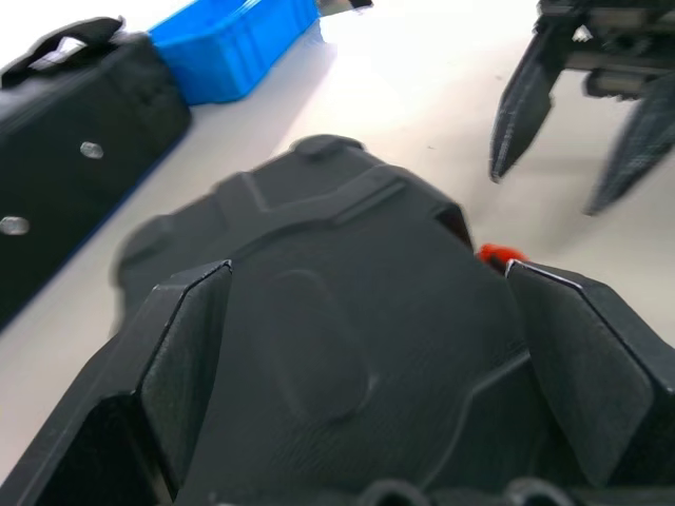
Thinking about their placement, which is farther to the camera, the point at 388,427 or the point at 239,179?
the point at 239,179

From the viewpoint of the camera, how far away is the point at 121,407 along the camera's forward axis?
0.187 feet

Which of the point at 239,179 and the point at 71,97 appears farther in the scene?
the point at 71,97

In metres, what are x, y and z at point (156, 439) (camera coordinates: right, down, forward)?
(-0.027, 0.027, 0.061)

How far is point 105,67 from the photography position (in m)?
0.372

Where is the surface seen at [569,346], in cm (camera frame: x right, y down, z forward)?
(4.2, 1.7, 7.7)

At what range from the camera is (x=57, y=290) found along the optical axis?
11.90 inches

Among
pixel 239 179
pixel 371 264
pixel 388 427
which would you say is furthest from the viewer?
pixel 239 179

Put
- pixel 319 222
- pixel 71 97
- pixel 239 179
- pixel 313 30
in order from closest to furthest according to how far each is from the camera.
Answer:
pixel 319 222
pixel 239 179
pixel 71 97
pixel 313 30

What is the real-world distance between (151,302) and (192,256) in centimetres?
10.9

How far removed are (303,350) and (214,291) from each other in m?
0.043

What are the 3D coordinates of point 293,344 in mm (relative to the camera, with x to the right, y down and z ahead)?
(-13, 27, 124)

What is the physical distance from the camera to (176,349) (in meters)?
0.067

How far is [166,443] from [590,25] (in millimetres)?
218

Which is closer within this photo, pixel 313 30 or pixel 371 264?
pixel 371 264

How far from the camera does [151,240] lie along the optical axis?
0.200 metres

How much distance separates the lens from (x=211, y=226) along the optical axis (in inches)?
7.65

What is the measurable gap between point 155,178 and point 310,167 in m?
0.243

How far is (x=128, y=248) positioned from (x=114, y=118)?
9.28 inches

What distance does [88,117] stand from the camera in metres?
0.355

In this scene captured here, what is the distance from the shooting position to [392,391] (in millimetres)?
106

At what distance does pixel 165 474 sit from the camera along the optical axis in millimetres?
65

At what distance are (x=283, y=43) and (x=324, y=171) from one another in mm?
415
